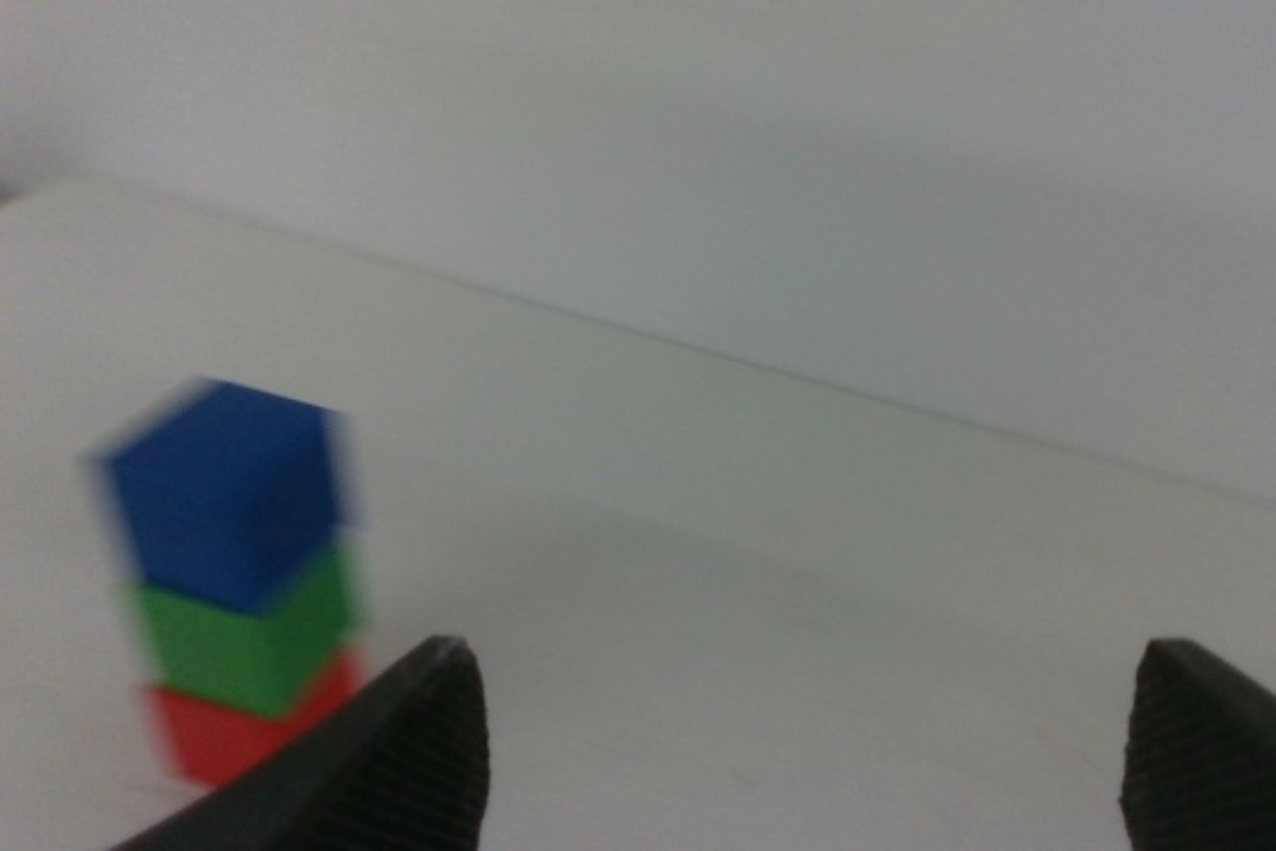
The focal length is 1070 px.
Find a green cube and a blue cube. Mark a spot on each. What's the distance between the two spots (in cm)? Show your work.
Green cube: at (244, 660), depth ≈ 35.7 cm
Blue cube: at (223, 476), depth ≈ 33.0 cm
Gap in the image plane ≈ 6.3 cm
Depth gap = 35.7 - 33.0 = 2.7 cm
Total distance = √(gap in the image plane² + depth gap²) = √(6.3² + 2.7²) = 6.9 cm
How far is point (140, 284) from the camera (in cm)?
68.1
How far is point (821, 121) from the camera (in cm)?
58.5
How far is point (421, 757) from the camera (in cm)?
9.5
